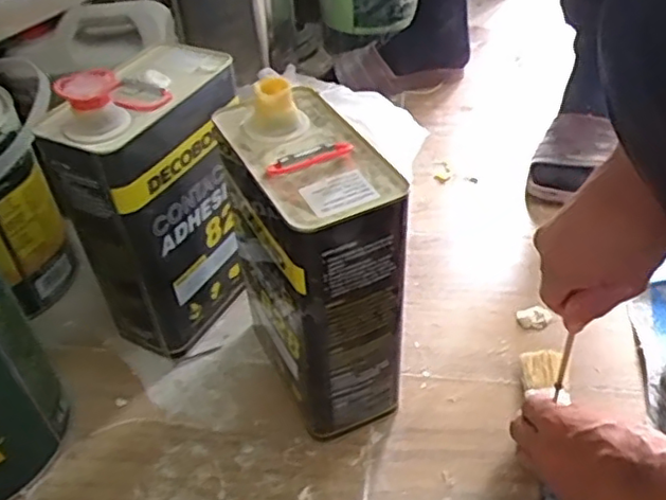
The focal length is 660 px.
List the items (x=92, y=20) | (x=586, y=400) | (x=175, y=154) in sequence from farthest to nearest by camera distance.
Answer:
(x=92, y=20)
(x=586, y=400)
(x=175, y=154)

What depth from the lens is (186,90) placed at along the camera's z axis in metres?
0.540

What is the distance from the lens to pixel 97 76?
1.641 feet

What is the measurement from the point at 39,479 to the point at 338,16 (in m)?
0.782

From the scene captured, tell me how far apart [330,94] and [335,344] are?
393mm

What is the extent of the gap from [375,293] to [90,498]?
0.295 meters

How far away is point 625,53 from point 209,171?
39.0cm

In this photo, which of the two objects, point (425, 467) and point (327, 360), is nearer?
point (327, 360)

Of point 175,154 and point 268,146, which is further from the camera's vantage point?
point 175,154

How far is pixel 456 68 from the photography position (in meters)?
1.011

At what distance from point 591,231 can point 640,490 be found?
0.178 meters

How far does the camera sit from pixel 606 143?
782 millimetres

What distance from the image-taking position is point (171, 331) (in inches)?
24.26

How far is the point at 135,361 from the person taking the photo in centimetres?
63.7

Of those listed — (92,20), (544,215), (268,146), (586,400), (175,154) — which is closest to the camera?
(268,146)

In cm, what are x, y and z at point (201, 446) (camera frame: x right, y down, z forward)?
(-11.4, 17.0, 57.0)

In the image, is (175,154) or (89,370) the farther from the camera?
(89,370)

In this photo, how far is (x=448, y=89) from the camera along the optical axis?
99.0cm

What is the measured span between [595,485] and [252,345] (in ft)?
1.088

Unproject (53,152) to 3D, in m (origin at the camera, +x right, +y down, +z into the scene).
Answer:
(-0.213, -0.075, 0.503)

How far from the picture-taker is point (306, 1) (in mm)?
1152

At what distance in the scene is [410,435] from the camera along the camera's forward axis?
1.864 ft

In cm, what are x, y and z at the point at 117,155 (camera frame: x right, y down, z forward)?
(-15.8, -6.9, 48.2)
